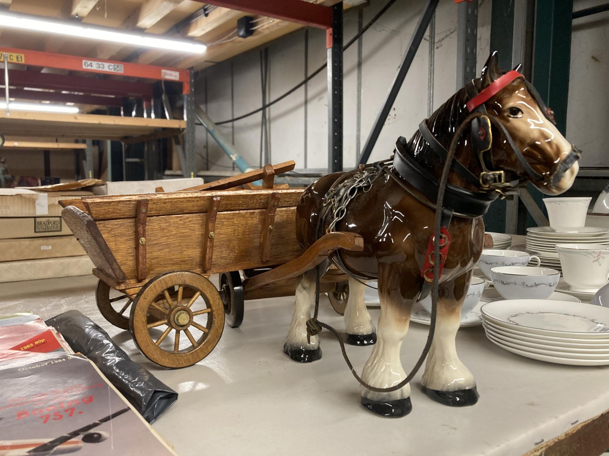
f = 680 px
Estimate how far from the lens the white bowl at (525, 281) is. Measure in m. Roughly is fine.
Depth: 0.87 m.
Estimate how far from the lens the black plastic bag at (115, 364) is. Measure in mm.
Around 720 mm.
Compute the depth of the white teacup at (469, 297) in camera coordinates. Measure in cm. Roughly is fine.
Depth: 84 cm.
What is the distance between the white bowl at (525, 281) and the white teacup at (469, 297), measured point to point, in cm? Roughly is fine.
Close to 9 cm.
